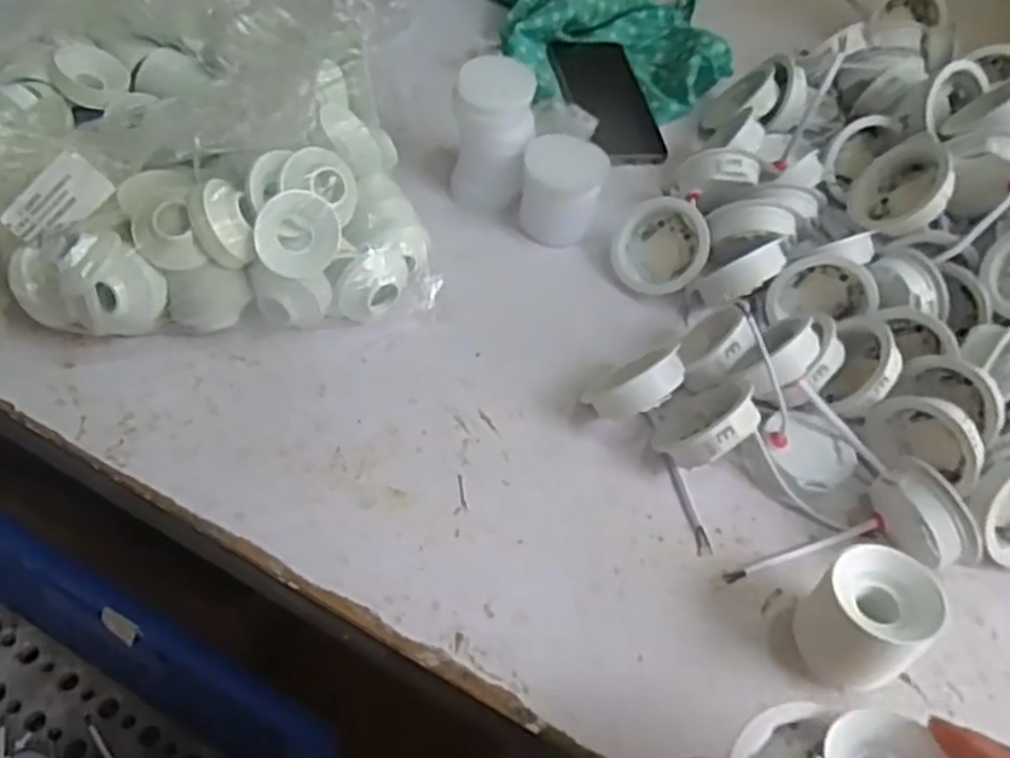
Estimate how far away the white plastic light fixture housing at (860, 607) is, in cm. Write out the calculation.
Endpoints: (919, 562), (814, 679)
Real size: about 8.7 cm
Size in the image = sqrt((919 - 814)^2 + (679 - 562)^2) = 157 px
Focal length: about 840 px
Depth = focal length * real size / size in the image = 840 * 8.7 / 157 = 46.5 cm
